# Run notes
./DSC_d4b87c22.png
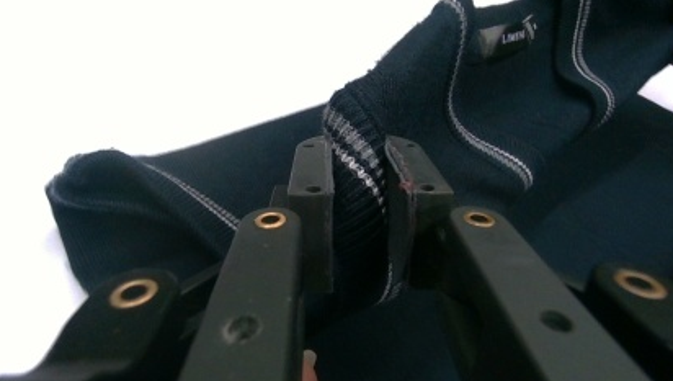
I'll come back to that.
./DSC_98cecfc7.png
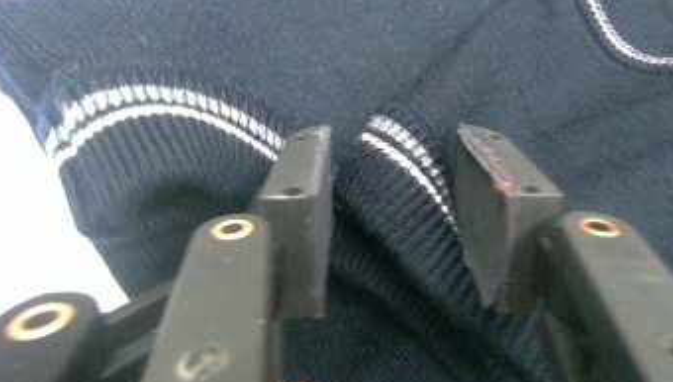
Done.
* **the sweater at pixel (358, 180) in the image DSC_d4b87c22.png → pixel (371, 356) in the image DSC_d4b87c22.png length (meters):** 0.094
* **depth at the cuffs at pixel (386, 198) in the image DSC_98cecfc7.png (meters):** 0.107
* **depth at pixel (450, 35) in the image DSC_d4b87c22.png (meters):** 0.150
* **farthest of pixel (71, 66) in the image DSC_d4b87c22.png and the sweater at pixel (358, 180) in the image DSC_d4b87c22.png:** pixel (71, 66) in the image DSC_d4b87c22.png
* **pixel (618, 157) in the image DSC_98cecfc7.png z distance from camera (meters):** 0.142
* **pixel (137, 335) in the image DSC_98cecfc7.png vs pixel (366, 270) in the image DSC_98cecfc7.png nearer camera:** pixel (137, 335) in the image DSC_98cecfc7.png
